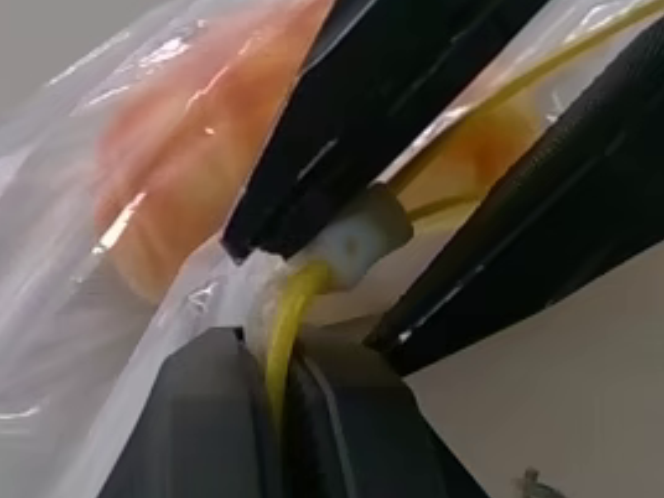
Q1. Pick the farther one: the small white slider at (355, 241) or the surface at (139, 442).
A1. the small white slider at (355, 241)

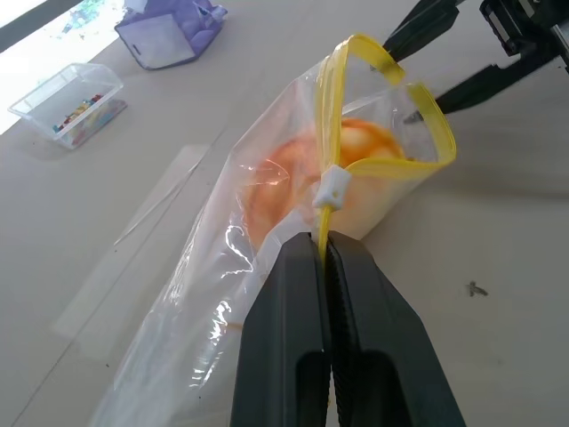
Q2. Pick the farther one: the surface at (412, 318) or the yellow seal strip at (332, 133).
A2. the yellow seal strip at (332, 133)

